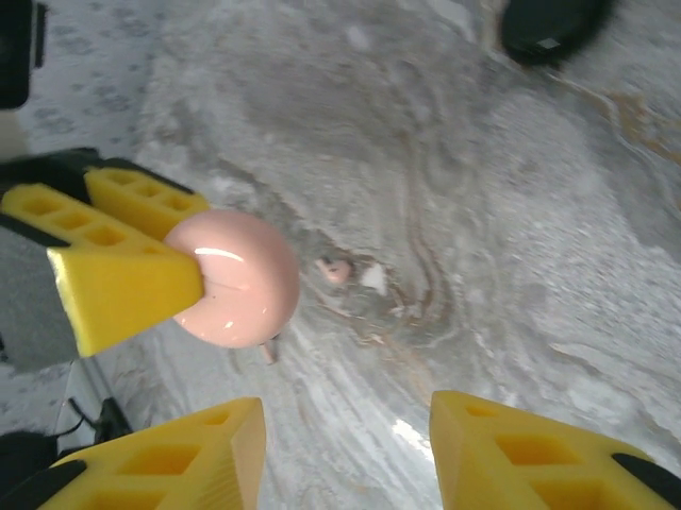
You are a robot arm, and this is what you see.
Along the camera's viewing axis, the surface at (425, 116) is 0.251 metres out.
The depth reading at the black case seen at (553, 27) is 0.185 metres.
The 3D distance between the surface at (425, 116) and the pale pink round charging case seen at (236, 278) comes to 0.175 metres.
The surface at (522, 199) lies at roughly 0.203 metres from the camera.
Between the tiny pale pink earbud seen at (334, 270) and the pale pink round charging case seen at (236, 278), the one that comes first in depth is the pale pink round charging case.
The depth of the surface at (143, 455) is 0.070 metres.
